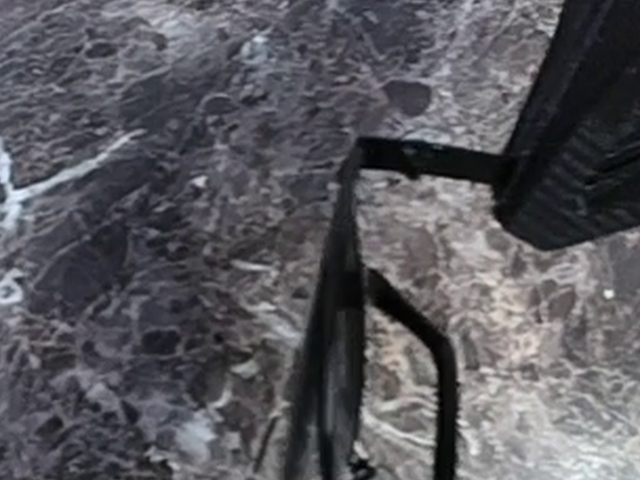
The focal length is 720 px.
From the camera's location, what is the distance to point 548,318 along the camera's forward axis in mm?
219

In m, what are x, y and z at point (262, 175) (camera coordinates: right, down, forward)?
(-0.018, -0.020, 0.224)

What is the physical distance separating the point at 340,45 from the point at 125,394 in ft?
0.461

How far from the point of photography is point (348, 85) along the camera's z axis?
0.800 feet

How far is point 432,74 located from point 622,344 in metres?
0.114

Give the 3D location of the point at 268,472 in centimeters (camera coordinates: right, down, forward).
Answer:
(-1.4, 6.2, 18.7)

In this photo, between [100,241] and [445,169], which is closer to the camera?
[445,169]

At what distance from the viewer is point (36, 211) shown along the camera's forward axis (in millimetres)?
207

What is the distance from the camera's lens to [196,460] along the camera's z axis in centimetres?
18.5

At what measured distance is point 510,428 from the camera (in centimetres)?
20.2

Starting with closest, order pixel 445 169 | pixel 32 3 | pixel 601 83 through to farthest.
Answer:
1. pixel 601 83
2. pixel 445 169
3. pixel 32 3

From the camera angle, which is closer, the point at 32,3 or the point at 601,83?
the point at 601,83

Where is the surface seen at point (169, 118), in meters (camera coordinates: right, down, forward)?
(-0.048, -0.039, 0.227)

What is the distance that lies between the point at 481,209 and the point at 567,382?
62 mm

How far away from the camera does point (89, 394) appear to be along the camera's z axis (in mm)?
188

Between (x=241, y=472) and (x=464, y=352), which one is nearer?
(x=241, y=472)

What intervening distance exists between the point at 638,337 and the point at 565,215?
0.369 ft

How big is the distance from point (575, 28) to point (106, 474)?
0.155 m

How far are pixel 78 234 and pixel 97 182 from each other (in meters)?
0.018

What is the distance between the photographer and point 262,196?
0.221m

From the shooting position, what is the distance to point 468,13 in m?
0.268

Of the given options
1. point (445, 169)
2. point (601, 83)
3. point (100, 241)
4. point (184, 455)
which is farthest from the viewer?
point (100, 241)

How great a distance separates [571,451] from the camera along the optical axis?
7.94 inches
